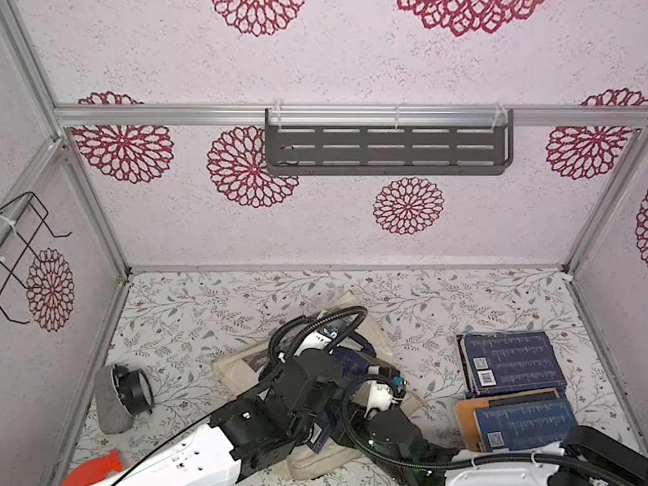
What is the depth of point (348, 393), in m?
0.701
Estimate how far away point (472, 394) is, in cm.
97.7
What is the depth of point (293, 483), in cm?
88.4
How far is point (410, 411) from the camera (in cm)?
91.5
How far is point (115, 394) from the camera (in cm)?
89.3
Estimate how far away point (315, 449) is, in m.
0.827
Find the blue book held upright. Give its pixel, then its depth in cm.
(490, 363), 99.2 cm
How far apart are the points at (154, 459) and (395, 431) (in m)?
0.316
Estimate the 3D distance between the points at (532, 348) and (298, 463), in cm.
54.5
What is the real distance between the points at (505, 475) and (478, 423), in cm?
34.2
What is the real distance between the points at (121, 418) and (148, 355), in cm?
17.1
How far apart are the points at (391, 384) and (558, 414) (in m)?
0.367
